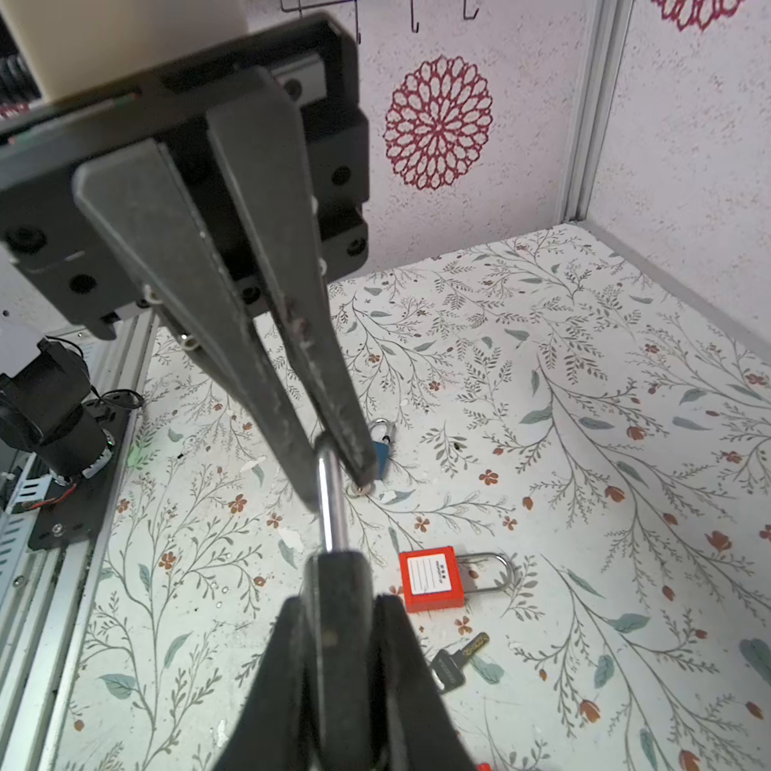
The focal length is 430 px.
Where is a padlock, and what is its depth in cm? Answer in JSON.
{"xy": [433, 590], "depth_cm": 33.1}
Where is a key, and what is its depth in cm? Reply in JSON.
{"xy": [450, 662], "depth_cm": 31.3}
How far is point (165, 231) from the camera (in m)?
0.09
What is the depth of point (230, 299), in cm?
9.0
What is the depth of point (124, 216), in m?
0.09
